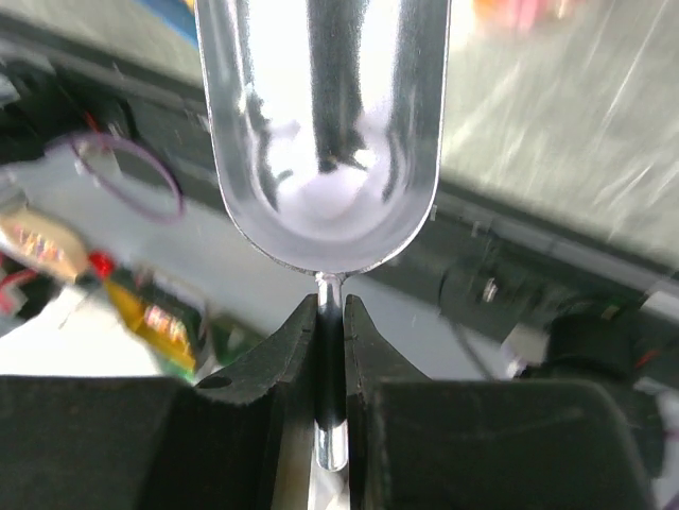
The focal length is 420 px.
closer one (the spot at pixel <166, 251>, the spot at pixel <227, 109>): spot at pixel <227, 109>
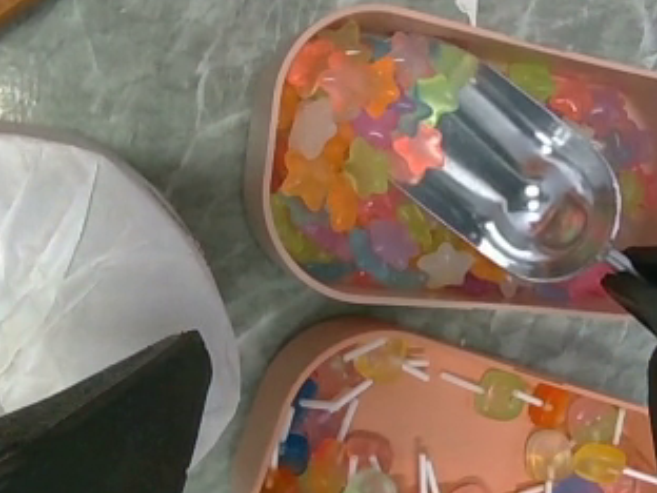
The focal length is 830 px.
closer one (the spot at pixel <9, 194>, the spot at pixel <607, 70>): spot at pixel <9, 194>
